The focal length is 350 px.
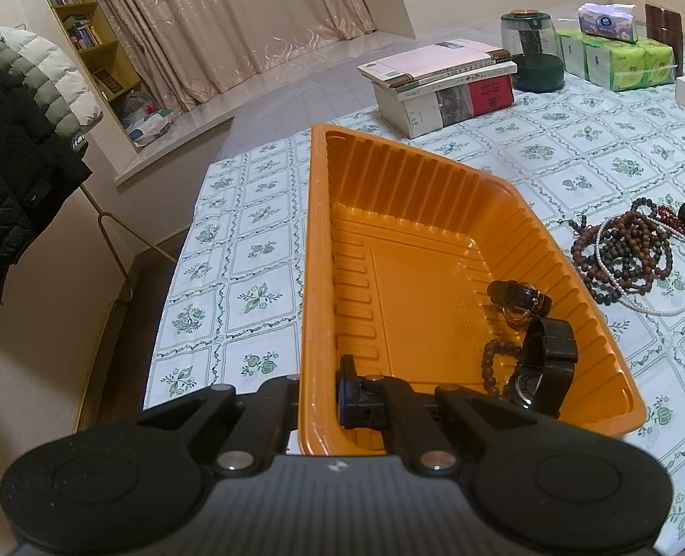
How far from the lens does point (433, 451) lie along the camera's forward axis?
0.202 feet

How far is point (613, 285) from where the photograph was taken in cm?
22.7

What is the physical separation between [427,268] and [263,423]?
220mm

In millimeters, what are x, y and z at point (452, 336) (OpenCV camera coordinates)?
(75, 39, 223)

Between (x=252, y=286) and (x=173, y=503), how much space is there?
35.2 centimetres

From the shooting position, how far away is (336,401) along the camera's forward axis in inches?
4.18

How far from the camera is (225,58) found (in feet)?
5.290

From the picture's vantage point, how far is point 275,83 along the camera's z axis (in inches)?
51.20

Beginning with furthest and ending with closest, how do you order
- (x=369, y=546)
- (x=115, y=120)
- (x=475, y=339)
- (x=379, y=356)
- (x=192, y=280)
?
(x=115, y=120) > (x=192, y=280) > (x=475, y=339) > (x=379, y=356) > (x=369, y=546)

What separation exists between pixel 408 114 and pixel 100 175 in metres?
1.394

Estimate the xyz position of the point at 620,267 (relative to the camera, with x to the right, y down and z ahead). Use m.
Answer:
(0.256, -0.010, 0.241)

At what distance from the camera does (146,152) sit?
1.384m

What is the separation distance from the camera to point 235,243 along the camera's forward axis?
0.456 meters

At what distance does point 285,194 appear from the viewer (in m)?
0.509

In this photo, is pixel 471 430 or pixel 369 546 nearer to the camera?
pixel 369 546

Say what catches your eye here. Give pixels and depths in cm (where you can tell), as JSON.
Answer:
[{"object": "orange tray", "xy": [327, 271], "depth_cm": 14.5}, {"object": "black watch", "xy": [543, 367], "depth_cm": 17.3}, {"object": "small bead bracelet", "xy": [496, 361]}]

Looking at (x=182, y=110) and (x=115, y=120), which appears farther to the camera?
(x=182, y=110)

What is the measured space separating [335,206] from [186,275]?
26.1 cm
